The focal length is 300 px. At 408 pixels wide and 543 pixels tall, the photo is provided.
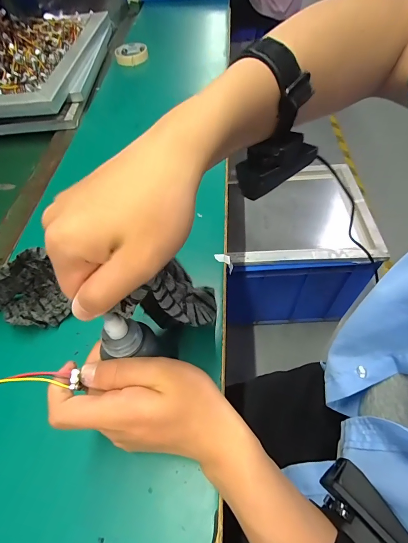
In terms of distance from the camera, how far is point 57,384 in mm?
207

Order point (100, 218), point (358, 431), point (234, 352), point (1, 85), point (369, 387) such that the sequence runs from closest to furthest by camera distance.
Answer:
point (100, 218)
point (358, 431)
point (369, 387)
point (1, 85)
point (234, 352)

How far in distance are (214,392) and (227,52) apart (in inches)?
34.67

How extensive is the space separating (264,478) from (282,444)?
12.81 inches

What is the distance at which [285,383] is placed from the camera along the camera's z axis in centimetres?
54.3

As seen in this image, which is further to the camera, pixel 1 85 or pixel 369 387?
pixel 1 85

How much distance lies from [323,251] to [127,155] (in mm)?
747

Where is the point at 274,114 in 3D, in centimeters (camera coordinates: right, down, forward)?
(5.0, -11.0, 21.1)

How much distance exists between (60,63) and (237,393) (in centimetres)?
80.6

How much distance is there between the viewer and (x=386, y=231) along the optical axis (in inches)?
60.23

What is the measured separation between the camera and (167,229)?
0.537 ft

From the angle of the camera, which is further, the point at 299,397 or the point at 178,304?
the point at 299,397

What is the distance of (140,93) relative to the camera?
80.0 centimetres

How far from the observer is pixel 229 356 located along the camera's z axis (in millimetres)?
1199

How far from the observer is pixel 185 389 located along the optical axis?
0.701 ft

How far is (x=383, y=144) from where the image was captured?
1217 millimetres

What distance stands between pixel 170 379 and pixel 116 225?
0.120 meters

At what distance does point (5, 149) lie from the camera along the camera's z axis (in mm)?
637

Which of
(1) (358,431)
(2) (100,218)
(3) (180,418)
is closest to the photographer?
(2) (100,218)

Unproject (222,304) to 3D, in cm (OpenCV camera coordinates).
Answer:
(2.2, 3.9, 34.9)

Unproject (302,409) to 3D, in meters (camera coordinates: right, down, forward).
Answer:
(0.167, 0.234, 0.499)

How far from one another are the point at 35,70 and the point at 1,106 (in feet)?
0.416

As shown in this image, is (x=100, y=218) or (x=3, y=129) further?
(x=3, y=129)
